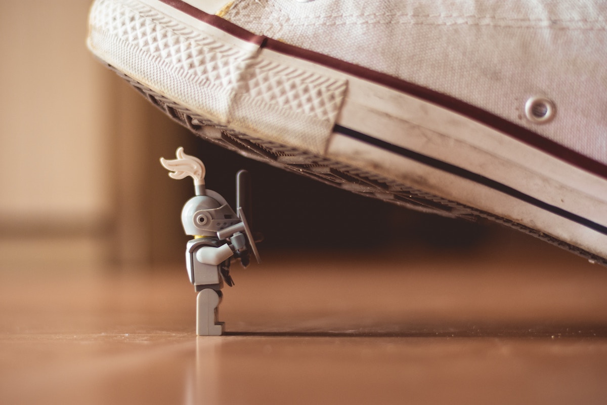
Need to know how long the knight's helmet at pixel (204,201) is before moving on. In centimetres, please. 2.6
